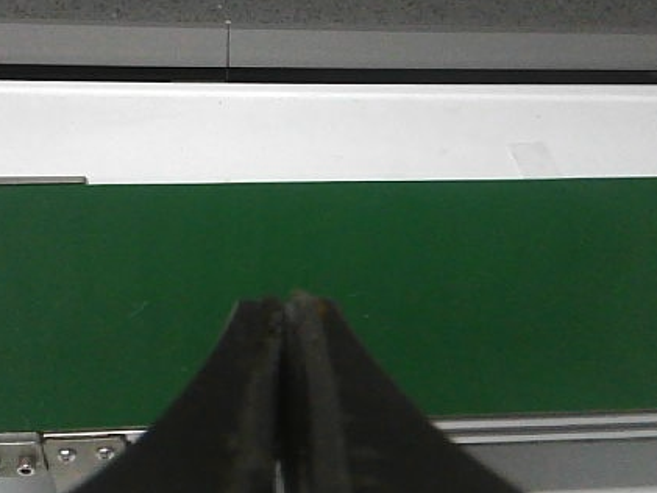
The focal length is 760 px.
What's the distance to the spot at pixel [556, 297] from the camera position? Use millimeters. 392mm
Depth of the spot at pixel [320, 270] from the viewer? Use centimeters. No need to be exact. 39cm
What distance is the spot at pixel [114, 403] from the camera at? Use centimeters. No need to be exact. 33cm
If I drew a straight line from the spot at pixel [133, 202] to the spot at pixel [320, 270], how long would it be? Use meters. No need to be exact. 0.11m
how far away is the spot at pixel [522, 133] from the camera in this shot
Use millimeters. 590mm
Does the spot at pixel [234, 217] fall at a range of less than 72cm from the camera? yes
